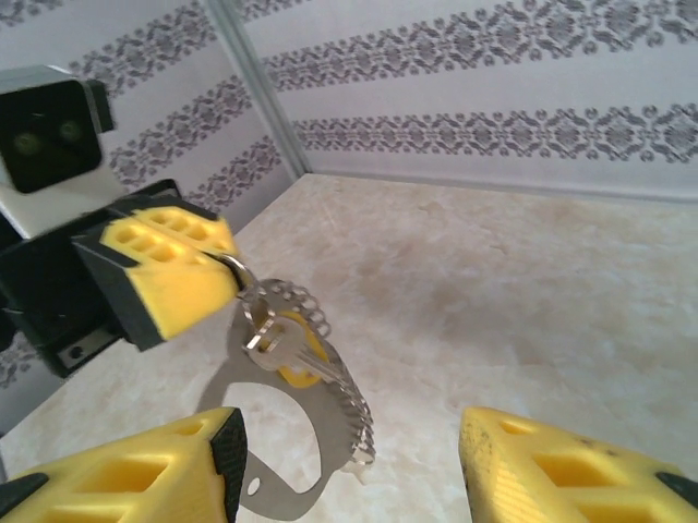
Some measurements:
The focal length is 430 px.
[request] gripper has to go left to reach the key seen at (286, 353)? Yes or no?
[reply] Yes
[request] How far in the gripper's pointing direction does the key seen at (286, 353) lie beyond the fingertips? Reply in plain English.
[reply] Depth-wise, along the approach, the key seen at (286, 353) lies in front of the fingers by 0.08 metres.
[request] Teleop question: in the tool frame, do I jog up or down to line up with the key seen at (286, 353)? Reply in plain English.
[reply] For pointing at the key seen at (286, 353), the required vertical shift in the gripper's own frame is down.
